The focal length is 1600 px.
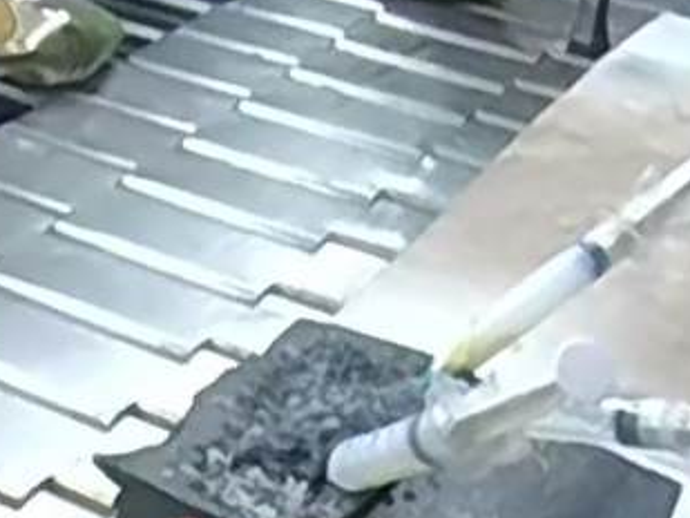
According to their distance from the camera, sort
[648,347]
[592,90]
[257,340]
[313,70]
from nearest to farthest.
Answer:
[648,347] → [257,340] → [592,90] → [313,70]

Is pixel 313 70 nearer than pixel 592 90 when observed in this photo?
No

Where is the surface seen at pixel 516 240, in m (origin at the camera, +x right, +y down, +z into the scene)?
(0.080, -0.009, 0.754)

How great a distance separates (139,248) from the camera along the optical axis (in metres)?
0.830

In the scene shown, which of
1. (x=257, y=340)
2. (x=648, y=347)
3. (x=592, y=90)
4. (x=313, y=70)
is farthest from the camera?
(x=313, y=70)

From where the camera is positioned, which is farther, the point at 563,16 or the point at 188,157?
the point at 563,16

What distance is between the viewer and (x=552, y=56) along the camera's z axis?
111.2 cm

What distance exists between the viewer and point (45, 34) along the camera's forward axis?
0.978 metres

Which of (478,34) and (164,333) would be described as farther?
(478,34)

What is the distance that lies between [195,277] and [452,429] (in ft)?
1.264

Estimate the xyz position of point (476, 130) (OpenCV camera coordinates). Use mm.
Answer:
(81, -79, 999)

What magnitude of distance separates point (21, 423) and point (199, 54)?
440 millimetres

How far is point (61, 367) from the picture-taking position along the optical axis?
73.3 centimetres

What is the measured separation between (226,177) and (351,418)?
14.37 inches

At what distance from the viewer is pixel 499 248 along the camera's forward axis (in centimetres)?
75.2

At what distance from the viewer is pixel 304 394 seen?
57.4cm

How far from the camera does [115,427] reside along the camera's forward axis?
69.5cm

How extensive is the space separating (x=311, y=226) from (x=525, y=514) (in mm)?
363

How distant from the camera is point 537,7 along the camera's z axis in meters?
1.153

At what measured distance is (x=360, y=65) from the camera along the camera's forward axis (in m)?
1.077

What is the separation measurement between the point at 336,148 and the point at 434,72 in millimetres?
152

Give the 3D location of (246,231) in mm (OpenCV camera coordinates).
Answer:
(-52, -15, 854)

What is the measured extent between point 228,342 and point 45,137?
0.817ft
